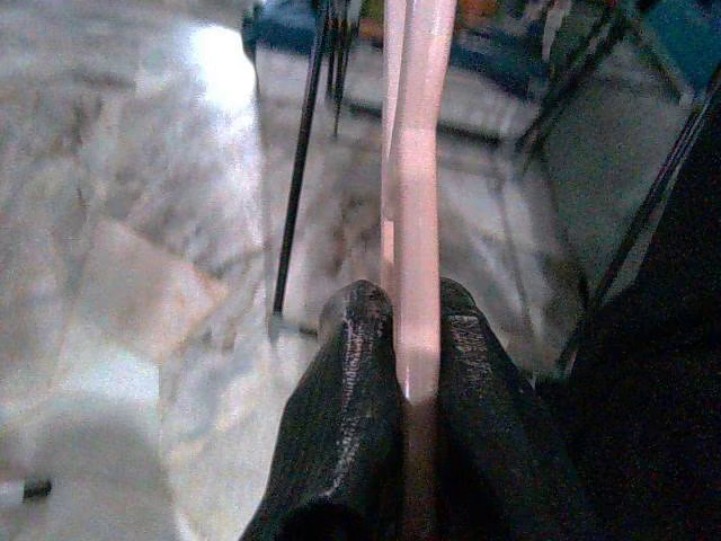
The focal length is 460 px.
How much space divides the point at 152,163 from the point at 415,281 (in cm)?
116.5

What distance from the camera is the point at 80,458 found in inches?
27.14

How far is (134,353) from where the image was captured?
804 millimetres

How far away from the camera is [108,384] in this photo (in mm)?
764

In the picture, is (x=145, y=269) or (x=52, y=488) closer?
(x=52, y=488)

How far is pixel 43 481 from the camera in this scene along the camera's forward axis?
0.656 meters

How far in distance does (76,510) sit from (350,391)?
785 millimetres

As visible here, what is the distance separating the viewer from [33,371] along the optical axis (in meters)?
0.756

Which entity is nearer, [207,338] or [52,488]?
[52,488]

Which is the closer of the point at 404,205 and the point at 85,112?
the point at 404,205

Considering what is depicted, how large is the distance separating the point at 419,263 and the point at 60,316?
0.935m

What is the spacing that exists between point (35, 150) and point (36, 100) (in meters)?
0.195

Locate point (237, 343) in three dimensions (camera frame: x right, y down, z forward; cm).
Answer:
(-22.9, 14.5, 85.1)

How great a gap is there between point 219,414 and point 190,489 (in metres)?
0.120

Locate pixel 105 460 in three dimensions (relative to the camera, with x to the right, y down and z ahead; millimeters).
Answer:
(-388, 296, 694)

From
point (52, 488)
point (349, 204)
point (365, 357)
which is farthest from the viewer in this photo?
point (349, 204)

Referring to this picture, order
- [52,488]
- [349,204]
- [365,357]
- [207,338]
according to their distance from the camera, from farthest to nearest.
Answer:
[349,204]
[207,338]
[52,488]
[365,357]

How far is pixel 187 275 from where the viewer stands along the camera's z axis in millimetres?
919

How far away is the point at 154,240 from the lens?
95.5 cm

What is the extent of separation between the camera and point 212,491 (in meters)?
0.696

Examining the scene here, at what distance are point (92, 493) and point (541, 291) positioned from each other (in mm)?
951

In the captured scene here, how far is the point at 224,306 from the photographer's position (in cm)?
89.4

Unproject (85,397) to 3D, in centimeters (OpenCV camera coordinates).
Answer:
(-44.9, 21.5, 74.5)
